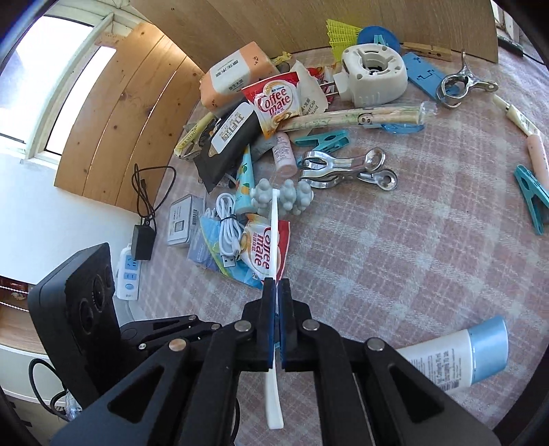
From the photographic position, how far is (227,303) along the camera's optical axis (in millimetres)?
219

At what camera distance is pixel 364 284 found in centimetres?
14.2

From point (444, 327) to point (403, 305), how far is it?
0.038m

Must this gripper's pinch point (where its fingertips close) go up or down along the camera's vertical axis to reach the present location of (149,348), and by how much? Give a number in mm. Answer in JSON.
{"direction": "down", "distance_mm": 42}

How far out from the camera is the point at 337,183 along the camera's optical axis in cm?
16.8

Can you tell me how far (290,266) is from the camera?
183 mm

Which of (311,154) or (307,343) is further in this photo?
(311,154)

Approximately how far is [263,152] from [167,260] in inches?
9.43

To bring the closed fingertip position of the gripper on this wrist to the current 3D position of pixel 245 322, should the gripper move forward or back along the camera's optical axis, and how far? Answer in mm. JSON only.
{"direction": "back", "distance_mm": 52}

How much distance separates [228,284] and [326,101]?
209mm

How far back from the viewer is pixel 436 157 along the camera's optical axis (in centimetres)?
12.1

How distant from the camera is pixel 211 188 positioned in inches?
8.93

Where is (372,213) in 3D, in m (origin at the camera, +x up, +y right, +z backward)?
(0.011, 0.074, -0.148)

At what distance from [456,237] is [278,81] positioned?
20.4 cm

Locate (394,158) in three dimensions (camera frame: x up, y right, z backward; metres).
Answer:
(0.055, 0.095, -0.143)

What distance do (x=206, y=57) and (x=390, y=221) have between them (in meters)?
0.447

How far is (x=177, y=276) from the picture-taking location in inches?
11.52

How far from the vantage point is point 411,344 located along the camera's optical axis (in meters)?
0.110

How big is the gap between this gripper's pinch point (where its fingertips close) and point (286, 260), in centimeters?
5.7

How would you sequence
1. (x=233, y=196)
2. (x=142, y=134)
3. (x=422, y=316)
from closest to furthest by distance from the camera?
1. (x=422, y=316)
2. (x=233, y=196)
3. (x=142, y=134)

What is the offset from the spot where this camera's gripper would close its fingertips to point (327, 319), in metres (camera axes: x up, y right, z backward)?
(-0.036, 0.040, -0.024)

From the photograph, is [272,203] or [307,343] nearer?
[307,343]

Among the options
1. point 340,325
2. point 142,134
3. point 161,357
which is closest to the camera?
point 161,357

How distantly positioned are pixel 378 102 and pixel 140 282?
0.523 metres

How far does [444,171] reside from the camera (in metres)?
0.117

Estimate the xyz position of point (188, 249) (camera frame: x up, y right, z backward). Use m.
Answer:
(-0.031, -0.126, -0.285)

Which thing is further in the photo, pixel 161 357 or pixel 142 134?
pixel 142 134
